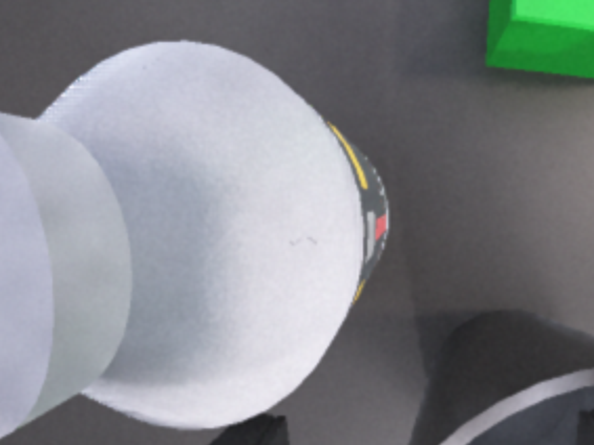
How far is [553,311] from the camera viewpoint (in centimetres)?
18.3

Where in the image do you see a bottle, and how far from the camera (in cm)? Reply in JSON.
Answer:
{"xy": [47, 263], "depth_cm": 4.0}

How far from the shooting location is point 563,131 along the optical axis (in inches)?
7.06

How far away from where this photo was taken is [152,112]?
0.222ft

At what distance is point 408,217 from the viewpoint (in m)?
0.193
